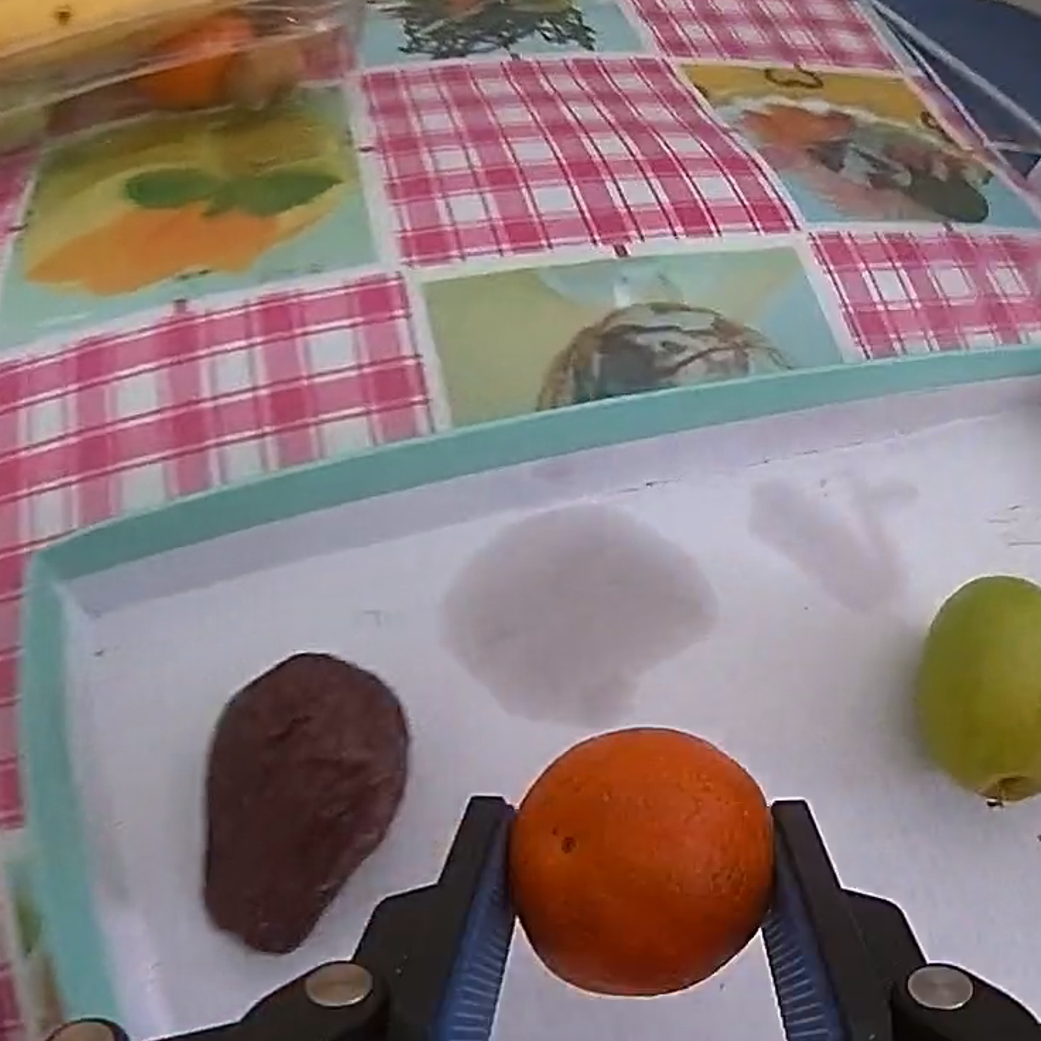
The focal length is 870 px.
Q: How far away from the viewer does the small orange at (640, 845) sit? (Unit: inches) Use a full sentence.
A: Relative to the camera, the small orange at (640, 845) sits at a depth of 3.9 inches.
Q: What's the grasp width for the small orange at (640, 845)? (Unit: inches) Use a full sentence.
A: The small orange at (640, 845) is roughly 1.3 inches across.
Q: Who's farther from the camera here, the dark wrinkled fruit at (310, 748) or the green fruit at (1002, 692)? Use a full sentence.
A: Of the dark wrinkled fruit at (310, 748) and the green fruit at (1002, 692), the one sitting further away is the green fruit.
